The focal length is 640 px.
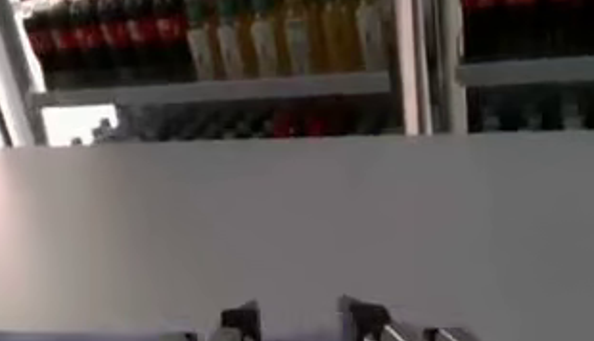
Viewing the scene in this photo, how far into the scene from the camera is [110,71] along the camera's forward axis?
1424mm

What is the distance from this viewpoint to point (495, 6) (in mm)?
1079

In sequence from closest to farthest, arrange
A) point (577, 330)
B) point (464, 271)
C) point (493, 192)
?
point (577, 330), point (464, 271), point (493, 192)

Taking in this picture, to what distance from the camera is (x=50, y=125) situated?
234.8cm

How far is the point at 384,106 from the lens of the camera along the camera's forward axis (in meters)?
1.410

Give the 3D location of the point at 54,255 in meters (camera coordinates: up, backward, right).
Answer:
(-0.075, -0.556, -0.214)

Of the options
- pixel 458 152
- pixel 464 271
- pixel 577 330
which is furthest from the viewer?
pixel 458 152

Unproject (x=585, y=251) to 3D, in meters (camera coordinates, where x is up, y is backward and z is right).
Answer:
(-0.055, -0.431, 0.196)

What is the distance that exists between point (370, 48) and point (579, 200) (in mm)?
724

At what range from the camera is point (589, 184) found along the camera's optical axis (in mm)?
512

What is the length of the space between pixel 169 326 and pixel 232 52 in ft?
2.990

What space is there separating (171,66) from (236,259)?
0.935m

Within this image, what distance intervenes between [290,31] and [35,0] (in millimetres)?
637

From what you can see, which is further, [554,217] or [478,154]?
[478,154]

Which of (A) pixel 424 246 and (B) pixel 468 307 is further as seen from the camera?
(A) pixel 424 246

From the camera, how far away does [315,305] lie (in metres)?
0.427

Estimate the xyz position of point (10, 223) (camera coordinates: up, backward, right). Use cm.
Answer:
(-5.4, -64.0, -29.1)

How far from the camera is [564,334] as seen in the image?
1.191ft

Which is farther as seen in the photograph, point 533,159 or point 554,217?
point 533,159

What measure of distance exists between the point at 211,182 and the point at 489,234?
289mm

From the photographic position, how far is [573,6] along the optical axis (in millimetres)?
1034

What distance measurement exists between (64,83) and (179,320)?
1171 mm

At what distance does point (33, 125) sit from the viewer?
2.380m
